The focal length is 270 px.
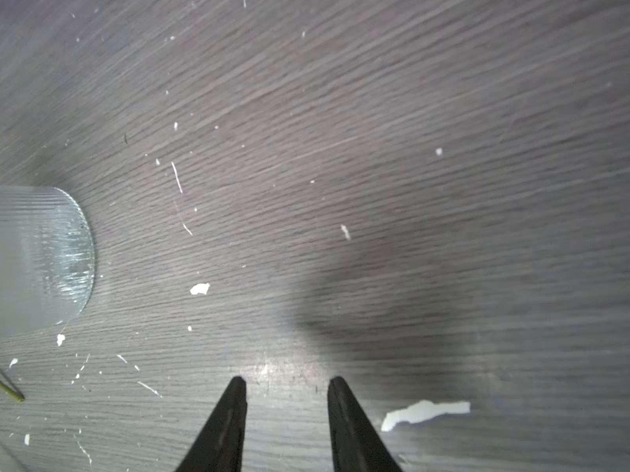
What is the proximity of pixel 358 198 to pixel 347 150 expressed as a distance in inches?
0.74

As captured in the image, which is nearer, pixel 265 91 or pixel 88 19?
pixel 265 91

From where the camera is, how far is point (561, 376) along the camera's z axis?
0.092 m

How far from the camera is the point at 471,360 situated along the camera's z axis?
0.099 meters

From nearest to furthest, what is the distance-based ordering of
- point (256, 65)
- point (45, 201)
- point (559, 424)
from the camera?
point (559, 424), point (256, 65), point (45, 201)

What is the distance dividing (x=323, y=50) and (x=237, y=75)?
1.61 inches

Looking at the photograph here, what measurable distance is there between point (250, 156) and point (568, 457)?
0.503ft

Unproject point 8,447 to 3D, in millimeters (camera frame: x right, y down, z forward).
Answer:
(-273, 177, 209)

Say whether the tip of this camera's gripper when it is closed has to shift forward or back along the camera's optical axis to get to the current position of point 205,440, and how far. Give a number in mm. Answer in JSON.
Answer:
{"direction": "back", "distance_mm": 31}

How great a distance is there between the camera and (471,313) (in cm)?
9.8

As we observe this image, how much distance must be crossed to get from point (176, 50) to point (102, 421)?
0.221 m

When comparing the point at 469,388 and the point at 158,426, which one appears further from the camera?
the point at 158,426

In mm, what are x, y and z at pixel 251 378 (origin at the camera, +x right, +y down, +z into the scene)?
(-32, 66, 127)

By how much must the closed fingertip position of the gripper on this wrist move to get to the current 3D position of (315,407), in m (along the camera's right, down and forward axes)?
(0.009, 0.020, 0.024)

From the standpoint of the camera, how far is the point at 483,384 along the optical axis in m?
0.098

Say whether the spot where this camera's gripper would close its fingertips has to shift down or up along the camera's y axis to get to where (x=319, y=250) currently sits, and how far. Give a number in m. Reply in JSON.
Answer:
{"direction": "up", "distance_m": 0.045}

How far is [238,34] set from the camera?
11.9 centimetres

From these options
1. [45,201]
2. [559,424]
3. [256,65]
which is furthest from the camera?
[45,201]

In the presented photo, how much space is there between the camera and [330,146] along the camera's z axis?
0.109m

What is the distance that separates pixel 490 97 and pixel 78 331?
0.256m

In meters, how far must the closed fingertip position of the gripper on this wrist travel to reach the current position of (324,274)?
0.043

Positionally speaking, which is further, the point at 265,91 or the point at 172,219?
the point at 172,219

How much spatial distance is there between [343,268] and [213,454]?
0.234 feet

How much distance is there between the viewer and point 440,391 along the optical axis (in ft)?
0.336

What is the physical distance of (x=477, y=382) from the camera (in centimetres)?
9.9

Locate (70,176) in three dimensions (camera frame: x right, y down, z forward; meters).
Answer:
(-0.162, -0.037, 0.161)

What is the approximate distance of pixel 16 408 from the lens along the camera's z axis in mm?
200
